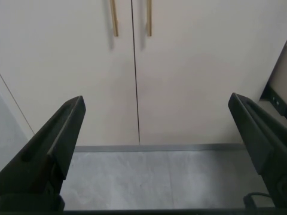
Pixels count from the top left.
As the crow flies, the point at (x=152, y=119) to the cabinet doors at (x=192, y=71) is 0.217 m.
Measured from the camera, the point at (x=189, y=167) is 0.798 m away.
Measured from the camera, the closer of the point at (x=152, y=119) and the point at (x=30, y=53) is the point at (x=30, y=53).
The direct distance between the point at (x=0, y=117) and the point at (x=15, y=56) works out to 0.213 m.
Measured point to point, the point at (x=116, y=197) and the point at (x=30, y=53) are 0.556 m apart.
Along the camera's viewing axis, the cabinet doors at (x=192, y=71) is 0.558 m out.
